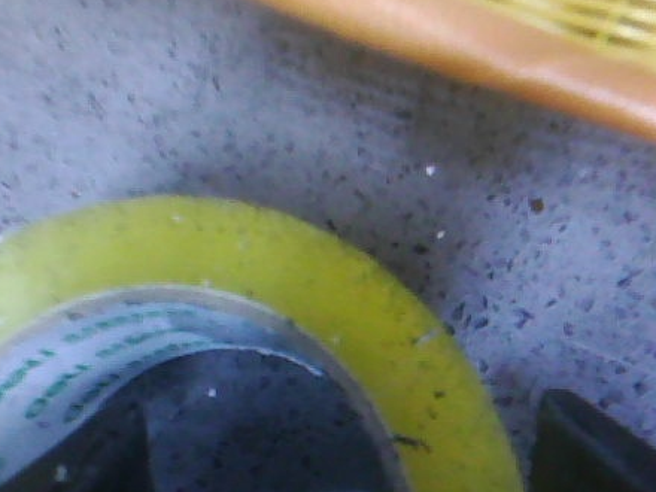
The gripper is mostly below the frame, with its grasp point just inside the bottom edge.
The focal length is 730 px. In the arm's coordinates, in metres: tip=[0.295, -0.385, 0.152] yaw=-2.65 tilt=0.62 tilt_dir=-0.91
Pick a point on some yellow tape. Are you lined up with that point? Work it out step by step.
Yellow tape: at (252, 254)
Where the gripper would land if it went straight down: (346, 479)
Error right in the picture ≈ -0.010 m
Error up in the picture ≈ 0.032 m
Picture right, in the arm's axes = (cos(yaw), sin(yaw)) = (cos(-2.65), sin(-2.65)) = (-0.882, -0.472)
Picture up, in the arm's axes = (-sin(yaw), cos(yaw)) = (0.472, -0.882)
Move = error right · picture right + error up · picture up = -0.010 · (-0.882, -0.472) + 0.032 · (0.472, -0.882) = (0.024, -0.024) m
Target = tip + move = (0.295, -0.385) + (0.024, -0.024) = (0.319, -0.409) m
Length of the move = √(0.024² + (-0.024)²) = 0.034 m
Lined up (within 0.02 m)? 0.034 ≥ 0.02, so no
